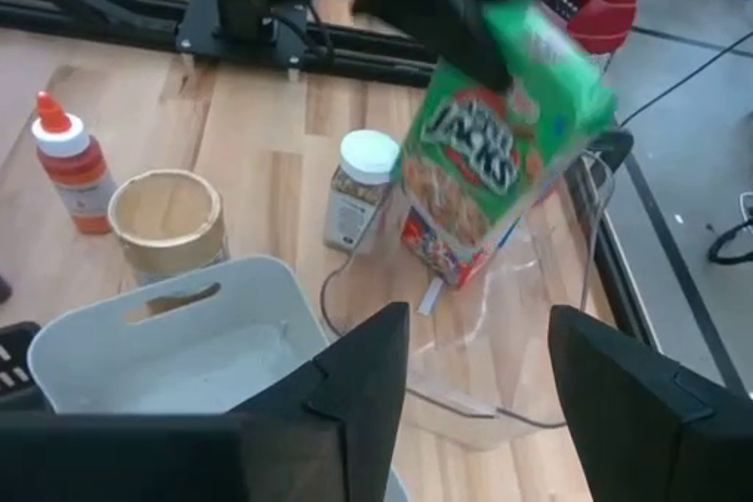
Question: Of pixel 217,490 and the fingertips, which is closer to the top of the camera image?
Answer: The fingertips.

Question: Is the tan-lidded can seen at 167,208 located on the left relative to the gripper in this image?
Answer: yes

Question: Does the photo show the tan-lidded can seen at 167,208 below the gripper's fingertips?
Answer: No.

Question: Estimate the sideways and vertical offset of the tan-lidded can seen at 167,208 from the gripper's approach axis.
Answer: Left 0.174 m; down 0.025 m.

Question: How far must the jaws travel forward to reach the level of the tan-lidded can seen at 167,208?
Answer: Approx. 0.172 m.

